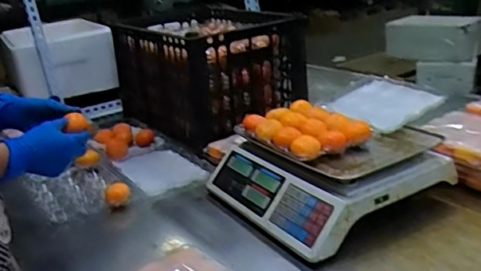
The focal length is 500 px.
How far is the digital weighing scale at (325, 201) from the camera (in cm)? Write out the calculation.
Edge pixels: (221, 158), (457, 182)
Physical size ≈ 42.5 cm
Apparent size = √((457 - 221)² + (182 - 158)²) = 237 px
Distance = focal length × physical size / apparent size = 500 × 42.5 / 237 = 89.7 cm
